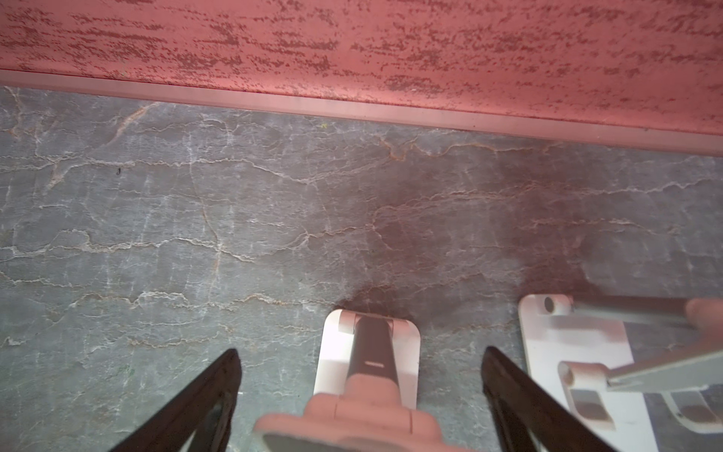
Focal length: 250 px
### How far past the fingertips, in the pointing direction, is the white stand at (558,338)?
5.7 centimeters.

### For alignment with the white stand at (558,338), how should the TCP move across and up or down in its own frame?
13.3 centimeters right, then 5.2 centimeters down.

